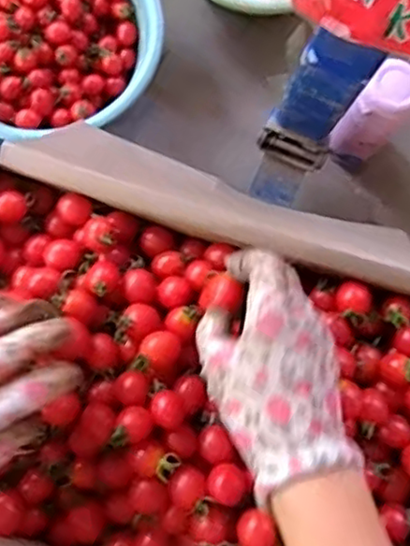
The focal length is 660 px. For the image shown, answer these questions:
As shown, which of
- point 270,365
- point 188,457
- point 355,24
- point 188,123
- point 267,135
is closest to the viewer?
point 355,24

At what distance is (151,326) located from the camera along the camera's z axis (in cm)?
47.4

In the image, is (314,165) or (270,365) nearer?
(270,365)

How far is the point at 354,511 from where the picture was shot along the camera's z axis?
352 mm

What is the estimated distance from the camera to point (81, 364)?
18.64 inches

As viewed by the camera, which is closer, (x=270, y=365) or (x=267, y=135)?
(x=270, y=365)

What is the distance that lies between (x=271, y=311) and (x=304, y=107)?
29.4cm

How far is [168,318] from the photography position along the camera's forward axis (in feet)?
1.564

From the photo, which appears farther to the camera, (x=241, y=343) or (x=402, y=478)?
(x=402, y=478)

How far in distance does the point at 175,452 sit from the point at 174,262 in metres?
0.135

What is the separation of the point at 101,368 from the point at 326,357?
0.167 metres

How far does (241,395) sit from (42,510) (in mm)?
197

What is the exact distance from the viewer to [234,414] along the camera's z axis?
38.0 cm

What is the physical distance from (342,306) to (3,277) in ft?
0.842

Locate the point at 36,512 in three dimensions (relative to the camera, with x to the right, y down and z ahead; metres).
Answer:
(-0.120, 0.168, 0.483)

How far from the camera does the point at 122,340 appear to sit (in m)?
0.484

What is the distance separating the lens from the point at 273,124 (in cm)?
68.2

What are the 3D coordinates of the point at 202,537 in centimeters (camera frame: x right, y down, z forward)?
(-0.2, 17.2, 45.5)

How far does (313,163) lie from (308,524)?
43.2 centimetres

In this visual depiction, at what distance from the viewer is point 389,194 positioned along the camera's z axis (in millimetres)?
812

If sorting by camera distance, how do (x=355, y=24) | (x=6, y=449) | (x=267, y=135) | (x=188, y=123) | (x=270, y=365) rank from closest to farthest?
(x=355, y=24) → (x=270, y=365) → (x=6, y=449) → (x=267, y=135) → (x=188, y=123)

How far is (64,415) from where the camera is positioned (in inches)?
18.54

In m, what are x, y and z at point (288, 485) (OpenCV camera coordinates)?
(0.043, 0.109, 0.357)
